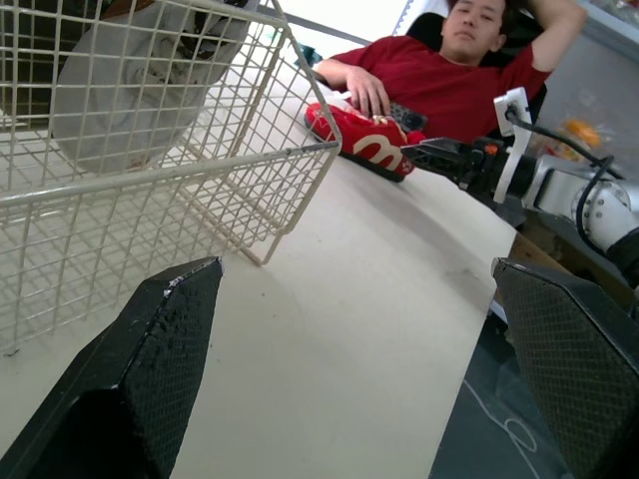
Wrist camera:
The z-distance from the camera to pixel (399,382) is 0.277 meters.
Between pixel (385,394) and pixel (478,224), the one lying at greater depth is pixel (478,224).
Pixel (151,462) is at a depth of 0.063 meters.
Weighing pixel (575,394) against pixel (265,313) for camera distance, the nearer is pixel (575,394).
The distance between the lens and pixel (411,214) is 0.505 meters.
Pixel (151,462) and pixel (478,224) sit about 0.601 meters from each other.
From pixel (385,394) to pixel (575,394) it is 0.206 meters.
